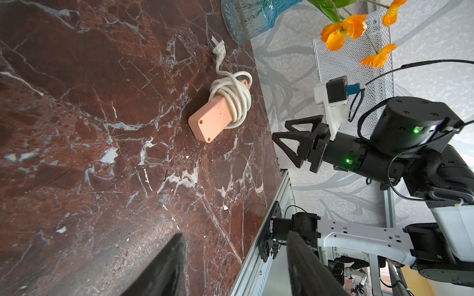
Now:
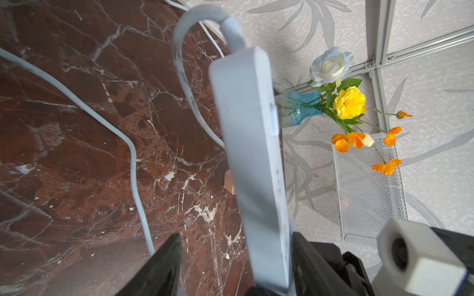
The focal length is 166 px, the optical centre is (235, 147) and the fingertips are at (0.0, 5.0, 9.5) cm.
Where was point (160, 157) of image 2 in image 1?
[75, 134]
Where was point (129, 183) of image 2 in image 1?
[31, 200]
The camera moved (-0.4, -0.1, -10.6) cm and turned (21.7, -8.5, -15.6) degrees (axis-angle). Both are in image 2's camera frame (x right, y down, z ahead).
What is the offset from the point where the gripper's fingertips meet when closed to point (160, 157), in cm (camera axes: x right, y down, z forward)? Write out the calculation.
In image 1: (75, 134)
Lens distortion: small
Without the rotation = (75, 134) rotated by (-21.7, 8.5, 15.6) degrees = (117, 160)
Disparity in x = 117 - 160 = -43 px
Pixels from centre = 117 - 235 = -118 px
Depth = (focal length · move right - pixels from centre · move ahead) / disparity = (166 · (-0.4) - (-118) · (-10.6)) / (-43) = (-66.4 - 1250.8) / (-43) = -1317.2 / (-43) = 30.6 cm
Right of the camera ≈ -14.0 cm
Down from the camera ≈ 1.7 cm
From the fingertips = (right, down, depth) - fingertips = (-14.0, 1.7, 30.6) - (0.0, 5.0, 9.5) = (-14.0, -3.3, 21.1) cm
Would closing now pinch that exact spot? no
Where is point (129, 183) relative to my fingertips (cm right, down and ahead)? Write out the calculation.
In image 1: (31, 200)
Lens distortion: small
Without the rotation = (31, 200) rotated by (-21.7, 8.5, 15.6) degrees = (49, 207)
Disparity in x = 49 - 129 = -80 px
Pixels from centre = 49 - 235 = -186 px
Depth = (focal length · move right - pixels from centre · move ahead) / disparity = (166 · (-0.4) - (-186) · (-10.6)) / (-80) = (-66.4 - 1971.6) / (-80) = -2038 / (-80) = 25.5 cm
Right of the camera ≈ -16.4 cm
Down from the camera ≈ 5.3 cm
From the fingertips = (right, down, depth) - fingertips = (-16.4, 5.3, 25.5) - (0.0, 5.0, 9.5) = (-16.4, 0.3, 16.0) cm
Would closing now pinch that exact spot? no
